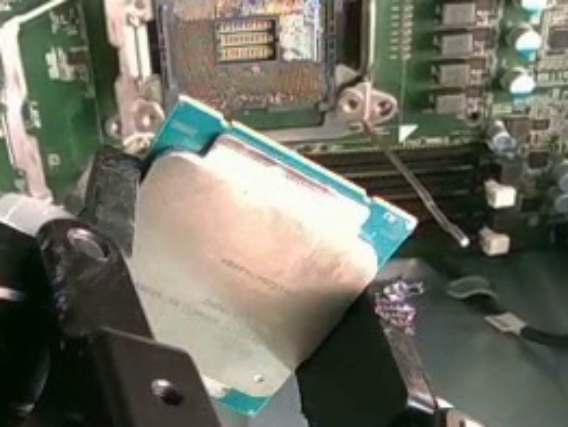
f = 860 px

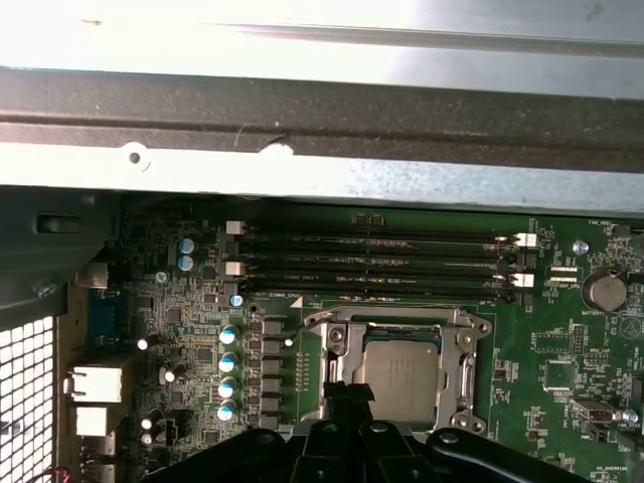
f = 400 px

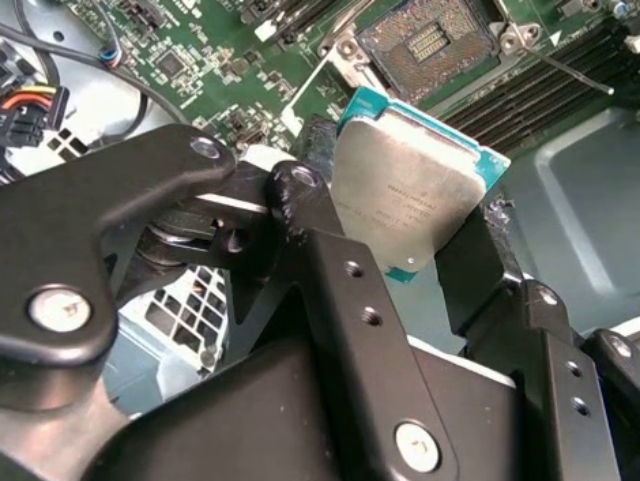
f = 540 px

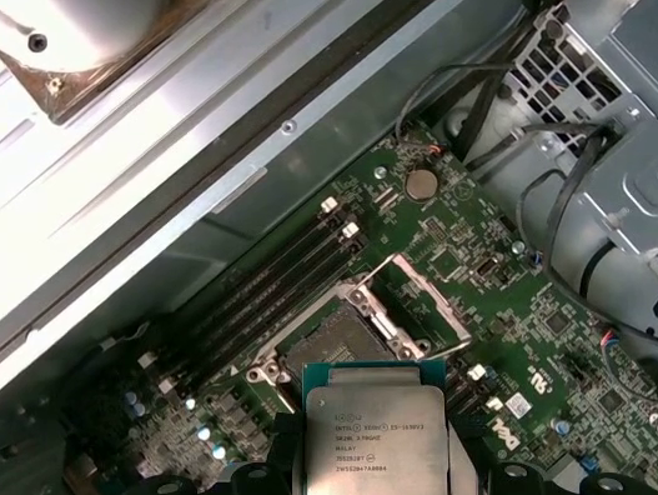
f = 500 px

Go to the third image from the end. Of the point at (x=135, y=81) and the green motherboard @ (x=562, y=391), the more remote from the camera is the green motherboard @ (x=562, y=391).
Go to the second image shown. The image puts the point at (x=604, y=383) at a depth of 22.2 cm.
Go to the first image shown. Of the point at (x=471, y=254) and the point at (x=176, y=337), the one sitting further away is the point at (x=471, y=254).
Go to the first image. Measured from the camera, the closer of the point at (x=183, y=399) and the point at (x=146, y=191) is the point at (x=183, y=399).
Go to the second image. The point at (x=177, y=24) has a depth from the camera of 22.9 cm.
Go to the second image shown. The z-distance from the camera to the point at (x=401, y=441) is 10.4 cm.
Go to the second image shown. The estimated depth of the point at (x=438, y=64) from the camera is 23.0 cm.
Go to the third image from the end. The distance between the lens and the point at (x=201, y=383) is 21.6 cm.
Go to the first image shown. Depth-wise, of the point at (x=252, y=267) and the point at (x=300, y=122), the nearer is the point at (x=252, y=267).
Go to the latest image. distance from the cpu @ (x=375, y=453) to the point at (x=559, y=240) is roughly 23.1 cm
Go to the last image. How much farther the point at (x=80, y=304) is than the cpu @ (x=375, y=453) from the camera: 2.8 cm.
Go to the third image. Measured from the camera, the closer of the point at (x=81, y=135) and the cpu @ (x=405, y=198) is the cpu @ (x=405, y=198).
